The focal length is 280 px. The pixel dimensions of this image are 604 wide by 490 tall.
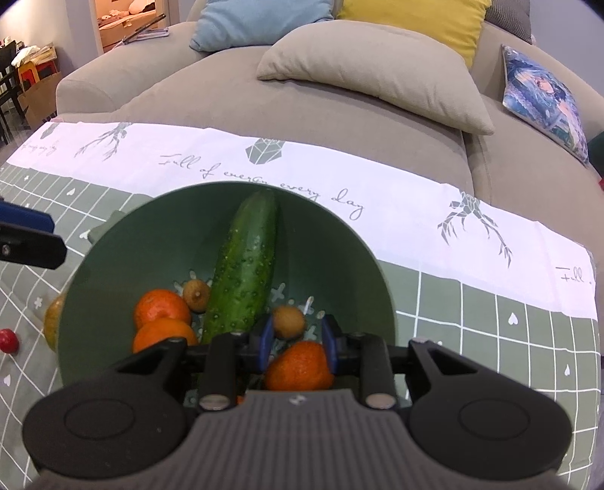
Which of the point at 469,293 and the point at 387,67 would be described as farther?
the point at 387,67

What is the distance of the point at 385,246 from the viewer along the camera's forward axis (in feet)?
0.90

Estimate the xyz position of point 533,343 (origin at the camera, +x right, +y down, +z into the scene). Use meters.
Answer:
(0.249, 0.094, 0.210)

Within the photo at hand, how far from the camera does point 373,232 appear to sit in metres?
0.28

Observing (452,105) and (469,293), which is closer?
(469,293)

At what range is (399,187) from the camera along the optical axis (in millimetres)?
327

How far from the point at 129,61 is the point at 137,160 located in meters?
0.48

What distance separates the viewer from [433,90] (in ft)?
1.25

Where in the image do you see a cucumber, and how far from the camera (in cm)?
[245,264], 16.7 cm

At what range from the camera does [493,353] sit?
0.682 feet

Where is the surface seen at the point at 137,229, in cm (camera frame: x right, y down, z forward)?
(-11.6, -1.8, 18.1)

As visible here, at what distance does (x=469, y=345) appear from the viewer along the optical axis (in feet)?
0.70

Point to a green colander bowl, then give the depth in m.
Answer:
(339, 241), 0.183 m

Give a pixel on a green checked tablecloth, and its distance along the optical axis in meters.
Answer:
(490,313), 0.233 meters

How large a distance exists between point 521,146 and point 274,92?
535 mm

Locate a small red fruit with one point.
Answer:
[7, 340]

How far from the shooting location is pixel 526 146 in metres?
0.45

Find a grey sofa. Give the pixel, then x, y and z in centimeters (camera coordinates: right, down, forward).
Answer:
(302, 98), at (0.7, -27.2, 44.1)

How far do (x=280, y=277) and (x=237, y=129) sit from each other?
274 millimetres

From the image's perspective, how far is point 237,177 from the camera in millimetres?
323

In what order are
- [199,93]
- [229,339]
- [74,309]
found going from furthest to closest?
1. [199,93]
2. [74,309]
3. [229,339]

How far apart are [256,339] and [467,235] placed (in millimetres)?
288
